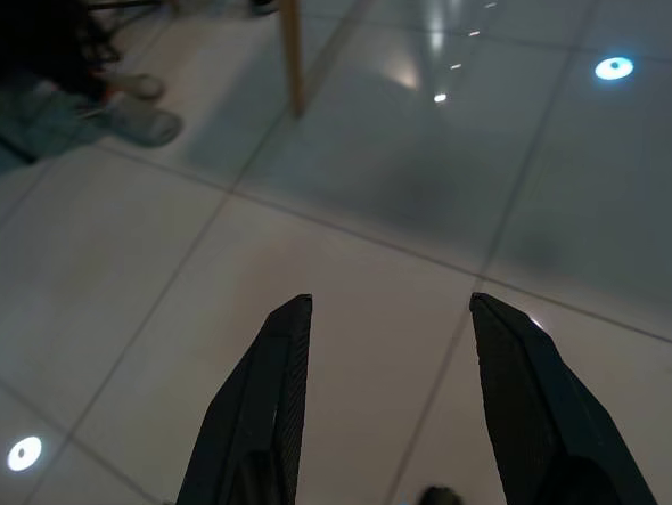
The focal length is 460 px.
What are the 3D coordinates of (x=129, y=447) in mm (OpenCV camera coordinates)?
(-357, 336, 810)

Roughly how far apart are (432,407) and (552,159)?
505 millimetres

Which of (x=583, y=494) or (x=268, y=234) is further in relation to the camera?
(x=268, y=234)

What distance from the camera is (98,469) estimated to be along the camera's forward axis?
2.653ft

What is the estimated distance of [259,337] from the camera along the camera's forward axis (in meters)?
0.091

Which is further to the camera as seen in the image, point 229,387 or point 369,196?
point 369,196

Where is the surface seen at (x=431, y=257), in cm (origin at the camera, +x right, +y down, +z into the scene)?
(16.9, 0.8, 82.3)

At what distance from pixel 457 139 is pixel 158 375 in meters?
0.725

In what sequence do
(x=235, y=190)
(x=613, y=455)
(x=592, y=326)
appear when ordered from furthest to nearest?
(x=235, y=190) → (x=592, y=326) → (x=613, y=455)

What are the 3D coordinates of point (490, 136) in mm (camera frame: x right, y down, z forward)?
(303, -228, 907)

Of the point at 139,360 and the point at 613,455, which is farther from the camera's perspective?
the point at 139,360

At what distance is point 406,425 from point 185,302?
48.4 centimetres

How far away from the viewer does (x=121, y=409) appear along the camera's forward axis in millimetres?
848

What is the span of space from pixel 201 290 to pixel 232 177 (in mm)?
270

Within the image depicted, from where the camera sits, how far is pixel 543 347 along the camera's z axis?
0.083 metres

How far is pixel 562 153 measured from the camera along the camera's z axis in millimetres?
854

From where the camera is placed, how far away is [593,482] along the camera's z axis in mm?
64

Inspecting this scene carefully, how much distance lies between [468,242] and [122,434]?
69.7 cm

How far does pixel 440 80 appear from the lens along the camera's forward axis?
1011mm

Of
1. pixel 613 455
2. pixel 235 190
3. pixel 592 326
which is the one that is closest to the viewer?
pixel 613 455

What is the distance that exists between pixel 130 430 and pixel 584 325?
2.576 ft

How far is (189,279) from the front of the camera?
0.937m

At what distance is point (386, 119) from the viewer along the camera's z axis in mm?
996
